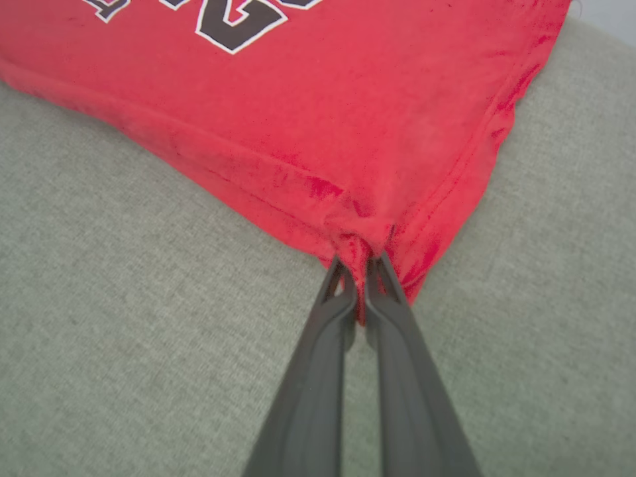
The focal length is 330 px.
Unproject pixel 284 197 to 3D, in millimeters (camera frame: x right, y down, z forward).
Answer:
(-15, -18, 149)

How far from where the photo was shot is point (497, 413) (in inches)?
4.68

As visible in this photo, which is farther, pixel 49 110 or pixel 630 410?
pixel 49 110

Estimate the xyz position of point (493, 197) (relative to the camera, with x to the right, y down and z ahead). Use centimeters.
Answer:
(8.6, -2.0, 15.0)

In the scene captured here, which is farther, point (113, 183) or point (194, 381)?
point (113, 183)

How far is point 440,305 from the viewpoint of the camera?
0.13 metres

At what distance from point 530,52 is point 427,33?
0.07 metres

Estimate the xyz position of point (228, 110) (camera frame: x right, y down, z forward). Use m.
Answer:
(-0.045, -0.066, 0.171)

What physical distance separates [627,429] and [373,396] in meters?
0.10

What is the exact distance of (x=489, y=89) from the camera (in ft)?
0.56

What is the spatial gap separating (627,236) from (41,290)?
273mm

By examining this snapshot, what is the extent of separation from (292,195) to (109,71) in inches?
5.12

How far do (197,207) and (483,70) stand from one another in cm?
17.3

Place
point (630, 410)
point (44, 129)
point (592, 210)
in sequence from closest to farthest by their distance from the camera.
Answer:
point (630, 410) < point (592, 210) < point (44, 129)

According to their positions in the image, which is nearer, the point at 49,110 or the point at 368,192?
the point at 368,192

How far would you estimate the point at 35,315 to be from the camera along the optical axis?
0.482 feet

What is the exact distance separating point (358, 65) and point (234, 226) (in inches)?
4.48

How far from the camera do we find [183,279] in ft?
0.47

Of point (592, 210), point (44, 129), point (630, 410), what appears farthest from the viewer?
point (44, 129)

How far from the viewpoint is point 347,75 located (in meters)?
0.18

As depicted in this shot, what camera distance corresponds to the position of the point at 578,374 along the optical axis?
0.398 ft

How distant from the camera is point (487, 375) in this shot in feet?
0.41

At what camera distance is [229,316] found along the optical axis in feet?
0.45
